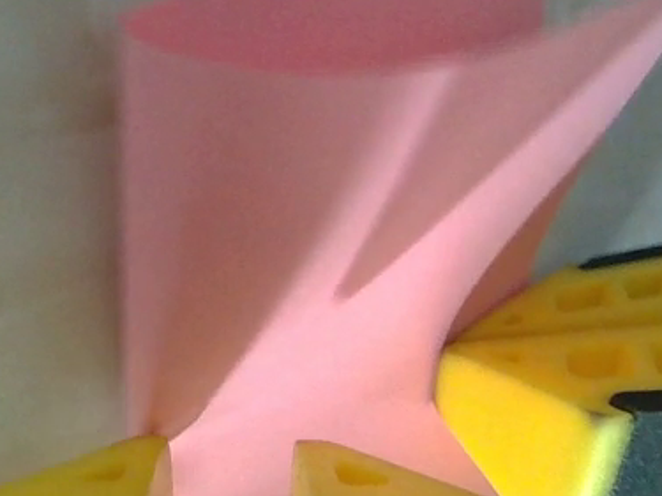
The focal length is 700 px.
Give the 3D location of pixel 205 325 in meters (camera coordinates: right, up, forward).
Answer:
(-0.018, -0.011, 0.098)

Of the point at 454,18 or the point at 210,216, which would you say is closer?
the point at 210,216

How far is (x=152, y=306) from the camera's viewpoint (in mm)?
91

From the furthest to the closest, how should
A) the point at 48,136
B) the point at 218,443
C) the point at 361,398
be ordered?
the point at 361,398 > the point at 218,443 > the point at 48,136

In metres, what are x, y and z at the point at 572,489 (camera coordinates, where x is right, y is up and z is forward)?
(0.038, -0.039, 0.120)

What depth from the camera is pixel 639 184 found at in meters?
0.185

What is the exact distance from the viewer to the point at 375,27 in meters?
0.105

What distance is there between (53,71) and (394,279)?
0.223ft

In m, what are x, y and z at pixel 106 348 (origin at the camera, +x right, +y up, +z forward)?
(-0.029, -0.013, 0.088)

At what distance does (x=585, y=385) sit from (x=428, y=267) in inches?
1.22

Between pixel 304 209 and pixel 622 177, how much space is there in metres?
0.106

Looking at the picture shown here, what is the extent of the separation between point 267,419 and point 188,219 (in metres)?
0.039

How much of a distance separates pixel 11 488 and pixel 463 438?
0.092 meters

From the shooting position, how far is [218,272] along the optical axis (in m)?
0.096

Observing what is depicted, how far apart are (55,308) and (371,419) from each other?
0.070 meters

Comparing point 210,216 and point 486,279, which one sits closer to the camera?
point 210,216

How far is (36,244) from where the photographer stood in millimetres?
77

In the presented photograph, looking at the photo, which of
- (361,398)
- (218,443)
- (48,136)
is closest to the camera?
(48,136)

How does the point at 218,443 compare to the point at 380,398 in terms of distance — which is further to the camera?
the point at 380,398

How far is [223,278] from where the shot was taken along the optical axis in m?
0.097

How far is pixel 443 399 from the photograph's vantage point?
14.4 cm

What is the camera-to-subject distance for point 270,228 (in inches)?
3.90

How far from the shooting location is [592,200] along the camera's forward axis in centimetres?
16.9
